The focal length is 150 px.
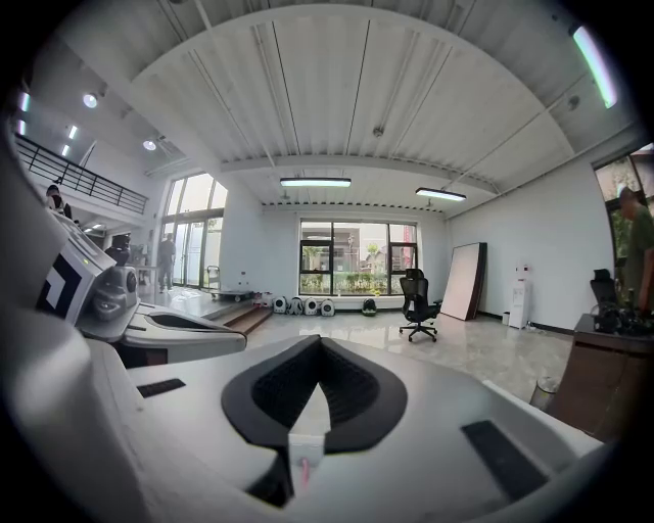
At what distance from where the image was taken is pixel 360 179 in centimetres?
258.8

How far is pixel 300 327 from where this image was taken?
260.5 centimetres

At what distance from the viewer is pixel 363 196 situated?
128.41 inches

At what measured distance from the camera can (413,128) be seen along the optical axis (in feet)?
4.390

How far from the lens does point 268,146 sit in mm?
1757

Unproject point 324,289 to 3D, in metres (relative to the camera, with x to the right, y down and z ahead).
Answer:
(0.003, 0.756, 3.924)

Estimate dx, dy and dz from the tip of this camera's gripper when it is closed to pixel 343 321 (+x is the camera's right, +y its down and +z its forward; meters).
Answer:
(0.402, 1.183, 2.879)

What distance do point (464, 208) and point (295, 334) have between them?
15.262 feet

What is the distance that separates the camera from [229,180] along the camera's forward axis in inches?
90.78

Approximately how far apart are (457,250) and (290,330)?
421.4 centimetres

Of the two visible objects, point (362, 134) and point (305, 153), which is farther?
point (305, 153)

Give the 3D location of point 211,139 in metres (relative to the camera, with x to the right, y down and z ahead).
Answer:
(-1.515, -1.620, 1.462)

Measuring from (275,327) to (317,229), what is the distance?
257.2 centimetres

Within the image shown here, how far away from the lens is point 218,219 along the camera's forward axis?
13.502 feet

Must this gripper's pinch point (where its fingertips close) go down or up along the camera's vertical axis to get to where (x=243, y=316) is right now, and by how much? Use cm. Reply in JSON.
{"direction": "down", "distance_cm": 99.6}

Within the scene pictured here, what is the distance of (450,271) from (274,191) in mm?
4576

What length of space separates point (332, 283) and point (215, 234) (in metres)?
3.796

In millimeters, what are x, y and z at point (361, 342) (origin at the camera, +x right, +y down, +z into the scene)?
(532, 1191, 2039)

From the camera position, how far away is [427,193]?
220.6 centimetres

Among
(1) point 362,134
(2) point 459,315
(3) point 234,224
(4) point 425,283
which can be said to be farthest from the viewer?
(3) point 234,224

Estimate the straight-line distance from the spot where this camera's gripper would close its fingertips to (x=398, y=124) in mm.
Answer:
2205

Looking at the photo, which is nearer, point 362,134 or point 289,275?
point 362,134

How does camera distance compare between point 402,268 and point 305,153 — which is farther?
point 402,268

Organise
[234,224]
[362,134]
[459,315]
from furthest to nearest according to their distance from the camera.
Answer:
[234,224] > [459,315] > [362,134]

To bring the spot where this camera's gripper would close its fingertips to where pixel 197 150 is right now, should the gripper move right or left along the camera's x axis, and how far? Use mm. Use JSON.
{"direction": "left", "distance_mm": 1694}

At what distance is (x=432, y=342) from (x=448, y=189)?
9.311 feet

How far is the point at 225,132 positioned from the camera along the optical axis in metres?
1.406
